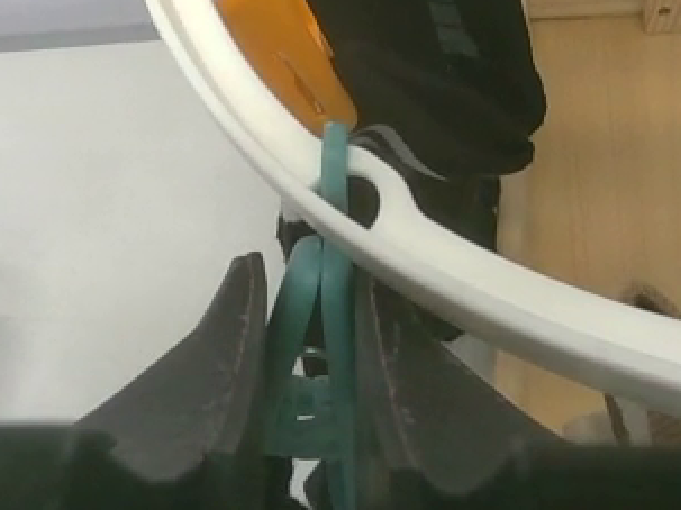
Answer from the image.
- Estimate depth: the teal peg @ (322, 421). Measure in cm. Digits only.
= 12.9
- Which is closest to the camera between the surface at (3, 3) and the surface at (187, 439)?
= surface at (187, 439)
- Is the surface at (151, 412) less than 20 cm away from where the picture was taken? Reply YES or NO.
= YES
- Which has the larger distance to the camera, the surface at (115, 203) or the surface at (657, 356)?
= surface at (115, 203)
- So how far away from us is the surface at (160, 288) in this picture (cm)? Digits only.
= 63.3
